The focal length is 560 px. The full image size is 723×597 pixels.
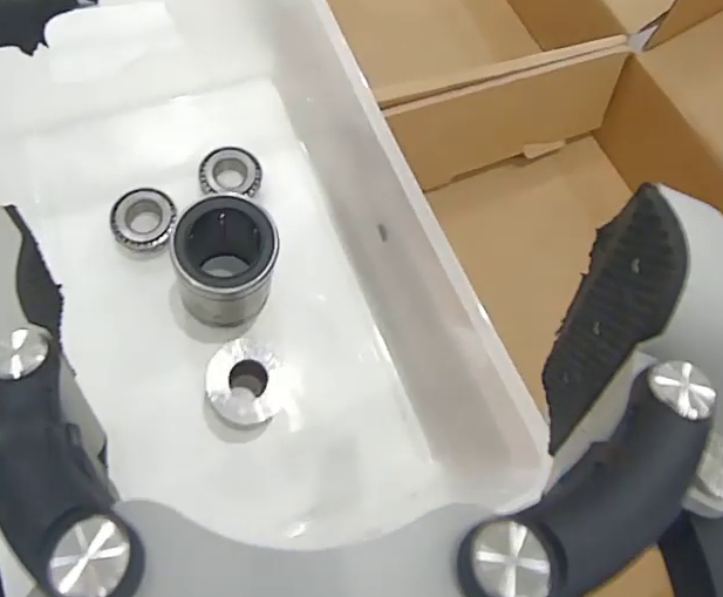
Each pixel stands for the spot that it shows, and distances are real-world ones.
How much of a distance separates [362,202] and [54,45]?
189 millimetres

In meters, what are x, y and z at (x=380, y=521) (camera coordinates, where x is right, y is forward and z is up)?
(0.008, 0.310, -0.111)

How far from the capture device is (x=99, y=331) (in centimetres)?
30.7

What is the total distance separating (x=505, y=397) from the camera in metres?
0.248

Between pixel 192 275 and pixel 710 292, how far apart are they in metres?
0.216

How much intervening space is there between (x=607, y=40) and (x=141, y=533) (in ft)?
1.273

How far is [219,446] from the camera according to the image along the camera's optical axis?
30.5 centimetres

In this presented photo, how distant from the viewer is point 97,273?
31.4cm

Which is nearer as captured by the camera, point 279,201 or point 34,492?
point 34,492

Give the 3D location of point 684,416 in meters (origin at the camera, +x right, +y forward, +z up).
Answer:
(0.042, 0.079, -0.015)

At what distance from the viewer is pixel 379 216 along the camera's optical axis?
29.5 cm

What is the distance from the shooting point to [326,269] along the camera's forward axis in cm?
34.1

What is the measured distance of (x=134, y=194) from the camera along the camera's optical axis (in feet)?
1.032

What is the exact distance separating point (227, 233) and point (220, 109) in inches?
4.66

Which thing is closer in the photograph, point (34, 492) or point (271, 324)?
point (34, 492)

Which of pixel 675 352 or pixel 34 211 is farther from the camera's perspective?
pixel 34 211

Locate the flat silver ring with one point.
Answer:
[244, 380]

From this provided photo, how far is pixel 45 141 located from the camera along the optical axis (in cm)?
32.6
